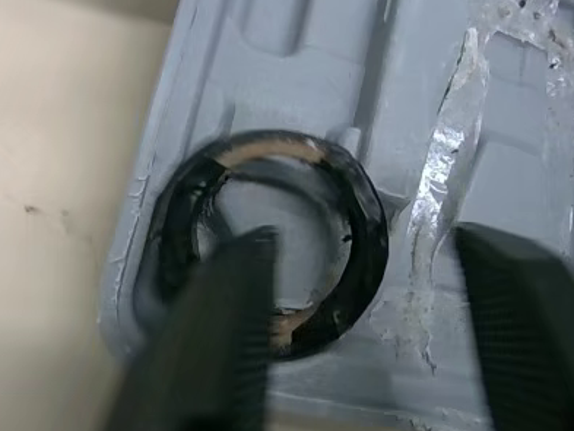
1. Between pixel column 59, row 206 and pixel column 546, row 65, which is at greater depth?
For pixel column 59, row 206 versus pixel column 546, row 65, the deeper object is pixel column 546, row 65.
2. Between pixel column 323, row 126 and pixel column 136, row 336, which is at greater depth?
For pixel column 323, row 126 versus pixel column 136, row 336, the deeper object is pixel column 323, row 126.
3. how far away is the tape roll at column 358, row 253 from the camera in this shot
Along the camera's viewing axis, the tape roll at column 358, row 253 is 4.5in out.
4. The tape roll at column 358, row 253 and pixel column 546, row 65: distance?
Straight-line distance, the tape roll at column 358, row 253 to pixel column 546, row 65: 3.1in.
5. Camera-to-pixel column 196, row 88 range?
The estimated depth of pixel column 196, row 88 from the camera is 4.5in.
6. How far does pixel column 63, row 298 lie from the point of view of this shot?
Pixel column 63, row 298 lies at roughly 4.8in from the camera.
